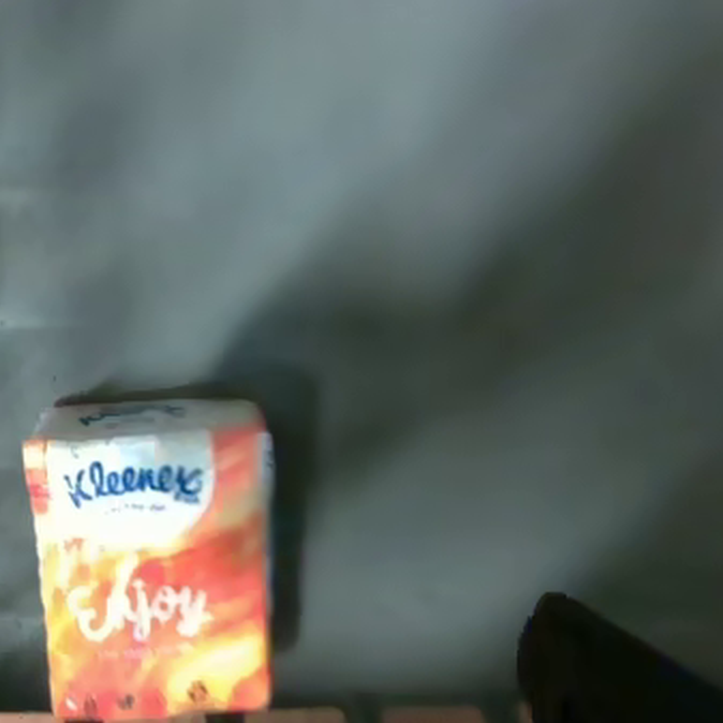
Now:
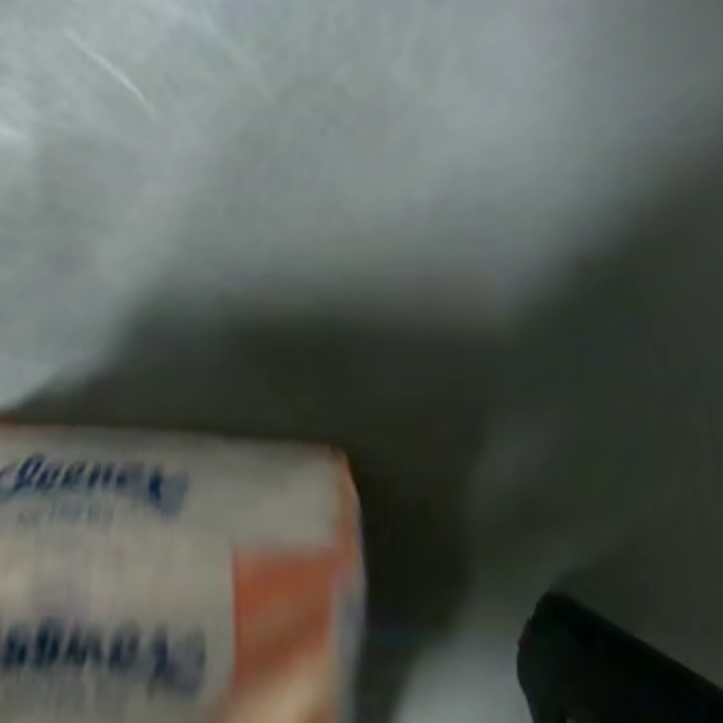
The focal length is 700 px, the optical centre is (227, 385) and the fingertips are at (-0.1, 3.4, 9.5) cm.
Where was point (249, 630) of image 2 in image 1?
[217, 465]
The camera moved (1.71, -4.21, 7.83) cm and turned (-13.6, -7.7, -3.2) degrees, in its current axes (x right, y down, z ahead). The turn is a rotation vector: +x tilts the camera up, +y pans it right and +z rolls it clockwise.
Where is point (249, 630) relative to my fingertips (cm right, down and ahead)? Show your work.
In image 1: (217, 465)
Lens distortion: small
Corrected for the turn = (217, 465) rotated by (13.6, 7.7, 3.2) degrees = (312, 300)
Shift in y = 300 - 630 = -330 px
Pixels from centre = 300 - 385 = -85 px
Depth = (focal length × move down - pixels from centre × move ahead) / shift = (700 × (-4.21) - (-85) × 7.83) / (-330) = (-2947 - (-665.55)) / (-330) = -2281.45 / (-330) = 6.9 cm
Right of the camera = (x - centre x) × depth / focal length = (249 - 227) × 6.9 / 700 = 0.2 cm
Down from the camera = (y - centre y) × depth / focal length = (630 - 385) × 6.9 / 700 = 2.4 cm
From the fingertips = (right, down, depth) - fingertips = (0.2, 2.4, 6.9) - (-0.1, 3.4, 9.5) = (0.3, -1.0, -2.6) cm
If I closed now, would that point be between the fingertips? no
